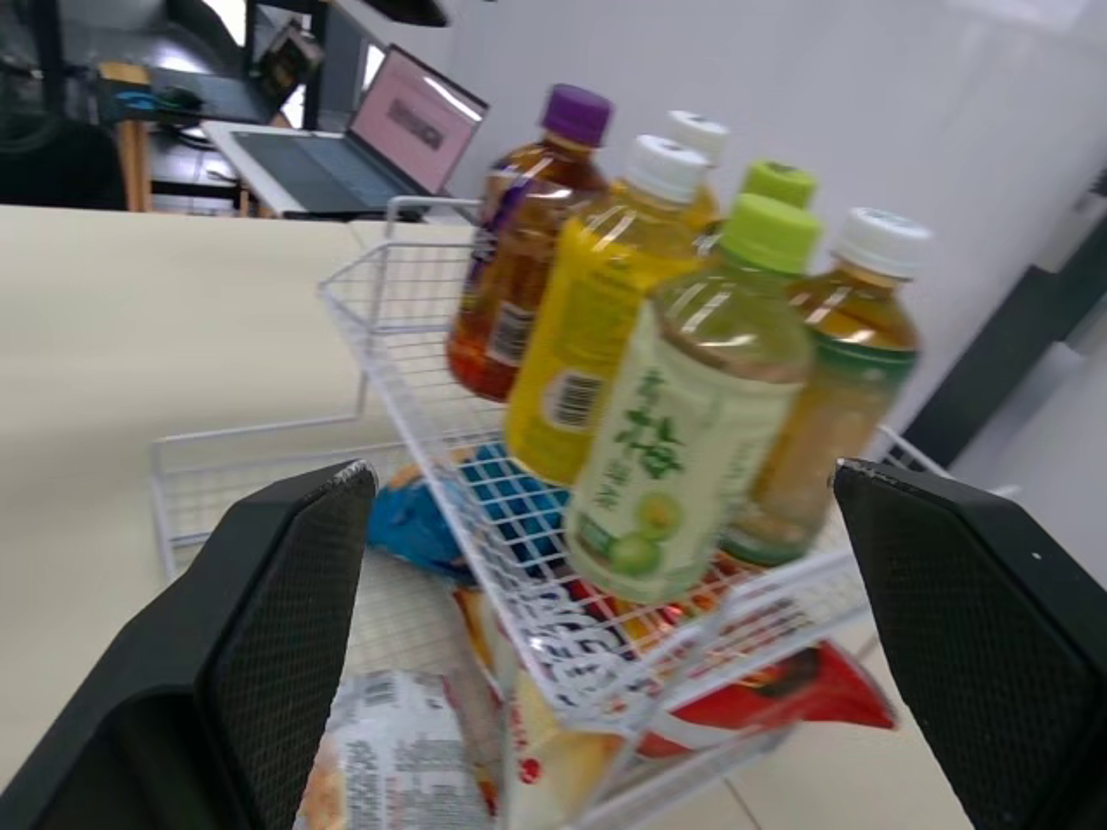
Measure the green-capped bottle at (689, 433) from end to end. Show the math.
Real span ≈ 14.6 cm
Opposite edges: (630, 598), (775, 200)
Span in the image = √((775 - 630)² + (598 - 200)²) = 424 px
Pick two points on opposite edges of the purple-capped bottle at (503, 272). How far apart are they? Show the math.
Real span ≈ 14.4 cm
Opposite edges: (455, 374), (590, 92)
Span in the image = √((590 - 455)² + (374 - 92)²) = 313 px
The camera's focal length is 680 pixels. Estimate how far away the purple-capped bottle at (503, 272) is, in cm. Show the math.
Depth = focal length × real span / span in the image = 680 × 14.4 / 313 = 31.3 cm
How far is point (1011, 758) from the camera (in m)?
0.07
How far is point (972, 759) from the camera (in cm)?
7.2
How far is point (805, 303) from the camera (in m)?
0.25
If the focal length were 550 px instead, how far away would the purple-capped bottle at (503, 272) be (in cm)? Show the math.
Depth = focal length × real span / span in the image = 550 × 14.4 / 313 = 25.3 cm
